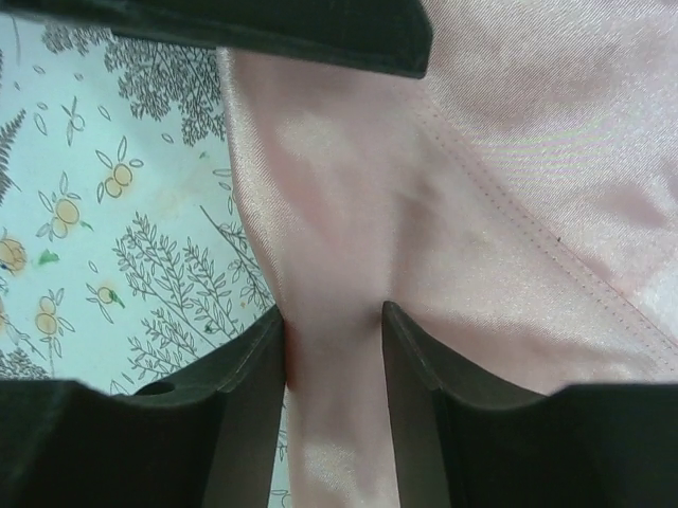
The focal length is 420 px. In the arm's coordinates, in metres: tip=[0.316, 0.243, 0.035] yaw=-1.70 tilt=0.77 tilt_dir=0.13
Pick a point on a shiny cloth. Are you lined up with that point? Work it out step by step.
Shiny cloth: pixel (493, 195)
Where the gripper would land if it went straight down: (338, 309)
Error right in the picture: about 0.052 m
Error up in the picture: about 0.042 m
Picture right, in the arm's axes = (cos(yaw), sin(yaw)) = (cos(-1.70), sin(-1.70)) = (-0.129, -0.992)
Picture up, in the arm's axes = (-sin(yaw), cos(yaw)) = (0.992, -0.129)
Move = error right * picture right + error up * picture up = 0.052 * (-0.129, -0.992) + 0.042 * (0.992, -0.129) = (0.035, -0.057) m
Target = tip + move = (0.316, 0.243) + (0.035, -0.057) = (0.351, 0.186) m
Length of the move = sqrt(0.035^2 + (-0.057)^2) = 0.067 m
Lined up (within 0.02 m)? 0.067 >= 0.02, so no
